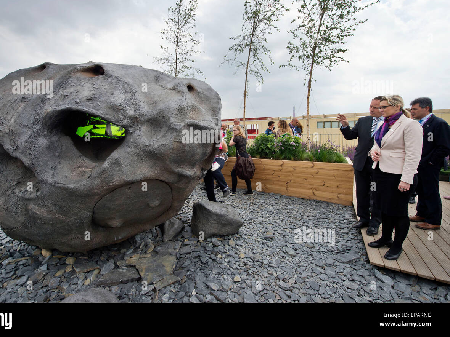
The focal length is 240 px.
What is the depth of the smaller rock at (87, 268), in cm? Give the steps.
Edges: (74, 270), (97, 264)
Actual span ≈ 26.5 cm
Span in the image = √((97 − 74)² + (270 − 264)²) = 24 px
Depth = focal length × actual span / span in the image = 240 × 26.5 / 24 = 265.0 cm
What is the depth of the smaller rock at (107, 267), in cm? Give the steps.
Edges: (100, 274), (114, 261)
Actual span ≈ 21.1 cm
Span in the image = √((114 − 100)² + (274 − 261)²) = 19 px
Depth = focal length × actual span / span in the image = 240 × 21.1 / 19 = 266.5 cm
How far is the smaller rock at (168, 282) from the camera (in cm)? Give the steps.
Edges: (155, 288), (178, 277)
Actual span ≈ 27.0 cm
Span in the image = √((178 − 155)² + (288 − 277)²) = 25 px
Depth = focal length × actual span / span in the image = 240 × 27.0 / 25 = 259.2 cm
